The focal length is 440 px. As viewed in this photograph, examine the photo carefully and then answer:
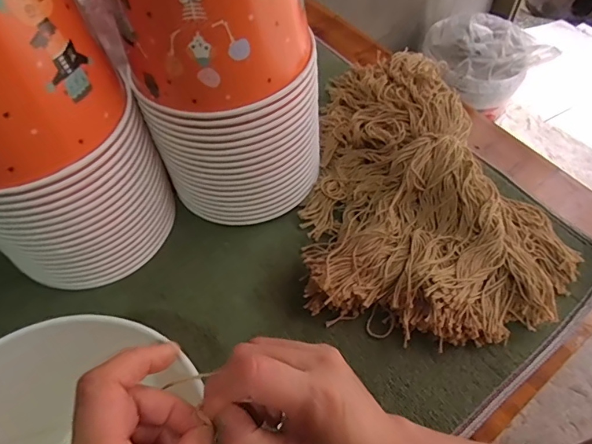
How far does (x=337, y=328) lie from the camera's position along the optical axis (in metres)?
0.409

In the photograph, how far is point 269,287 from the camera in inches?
17.12

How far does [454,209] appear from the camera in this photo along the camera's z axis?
0.423m

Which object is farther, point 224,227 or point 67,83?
point 224,227

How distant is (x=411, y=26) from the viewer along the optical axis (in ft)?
4.445

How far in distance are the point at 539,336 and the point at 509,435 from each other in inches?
29.46

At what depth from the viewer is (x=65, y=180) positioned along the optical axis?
34.1 cm

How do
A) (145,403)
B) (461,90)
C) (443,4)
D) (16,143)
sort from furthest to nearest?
1. (443,4)
2. (461,90)
3. (16,143)
4. (145,403)

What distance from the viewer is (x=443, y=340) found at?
1.272 ft

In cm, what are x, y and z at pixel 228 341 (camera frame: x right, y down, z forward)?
(-6.0, 11.0, 40.2)

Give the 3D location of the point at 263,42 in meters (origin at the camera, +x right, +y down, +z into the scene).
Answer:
(-0.023, -0.131, 0.338)

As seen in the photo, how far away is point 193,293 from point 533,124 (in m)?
1.595

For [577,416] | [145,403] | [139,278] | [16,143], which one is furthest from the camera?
[577,416]

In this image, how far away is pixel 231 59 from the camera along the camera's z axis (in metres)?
0.332

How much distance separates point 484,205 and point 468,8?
1.285 metres

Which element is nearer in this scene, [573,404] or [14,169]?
[14,169]

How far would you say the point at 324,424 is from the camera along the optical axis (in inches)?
8.51

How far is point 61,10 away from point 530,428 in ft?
3.835

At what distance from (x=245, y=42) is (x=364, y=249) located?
0.670 ft

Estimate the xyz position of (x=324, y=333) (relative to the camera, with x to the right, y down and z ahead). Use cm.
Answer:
(2.8, 10.6, 40.7)

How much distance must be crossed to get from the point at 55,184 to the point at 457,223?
34.4 cm

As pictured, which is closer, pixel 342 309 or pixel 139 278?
pixel 342 309

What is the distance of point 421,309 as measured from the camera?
39.3 cm
